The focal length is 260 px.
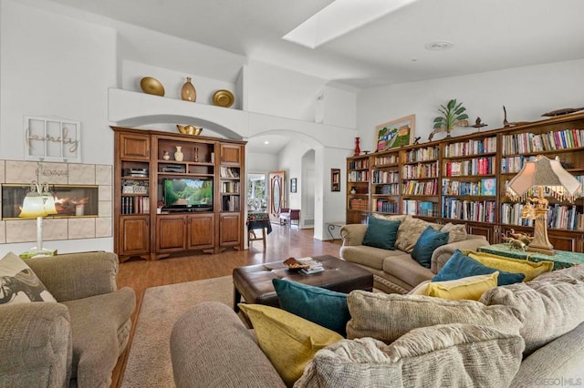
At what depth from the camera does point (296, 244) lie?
5969 mm

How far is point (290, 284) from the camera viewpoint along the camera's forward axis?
1.04 meters

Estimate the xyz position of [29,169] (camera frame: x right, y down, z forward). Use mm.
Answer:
(-3709, -342, 3705)

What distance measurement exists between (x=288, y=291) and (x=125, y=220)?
168 inches

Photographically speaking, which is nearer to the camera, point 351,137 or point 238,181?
point 238,181

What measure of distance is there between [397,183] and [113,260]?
16.7ft

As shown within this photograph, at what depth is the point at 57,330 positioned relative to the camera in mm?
1060

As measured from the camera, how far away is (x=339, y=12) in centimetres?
371

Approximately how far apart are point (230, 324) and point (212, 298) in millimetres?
2035

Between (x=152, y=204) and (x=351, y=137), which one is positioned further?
(x=351, y=137)

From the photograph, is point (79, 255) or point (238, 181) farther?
point (238, 181)

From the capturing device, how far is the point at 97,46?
4.02 m

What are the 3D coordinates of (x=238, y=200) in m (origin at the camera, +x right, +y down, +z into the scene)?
(-1.08, 0.14, 5.29)

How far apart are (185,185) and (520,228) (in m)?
5.37

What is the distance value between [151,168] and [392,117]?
195 inches

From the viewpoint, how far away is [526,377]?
0.72 m

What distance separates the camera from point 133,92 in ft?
14.1

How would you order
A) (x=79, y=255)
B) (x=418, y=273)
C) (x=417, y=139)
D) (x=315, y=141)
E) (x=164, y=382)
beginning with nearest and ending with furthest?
(x=164, y=382) → (x=79, y=255) → (x=418, y=273) → (x=417, y=139) → (x=315, y=141)

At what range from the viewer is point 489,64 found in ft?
13.0

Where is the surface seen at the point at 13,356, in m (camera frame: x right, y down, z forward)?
(-1.03, 0.60, 0.97)

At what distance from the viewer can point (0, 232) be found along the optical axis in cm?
358

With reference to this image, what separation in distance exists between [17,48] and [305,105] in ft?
17.3

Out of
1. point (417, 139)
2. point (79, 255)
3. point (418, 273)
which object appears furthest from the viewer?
point (417, 139)
